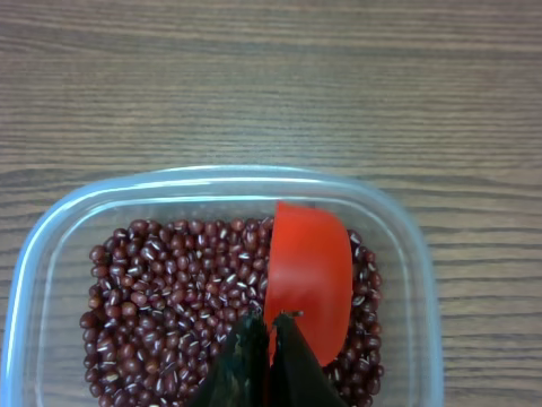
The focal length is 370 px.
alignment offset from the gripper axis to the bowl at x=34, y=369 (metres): 0.090 left and 0.042 down
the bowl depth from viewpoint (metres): 0.136
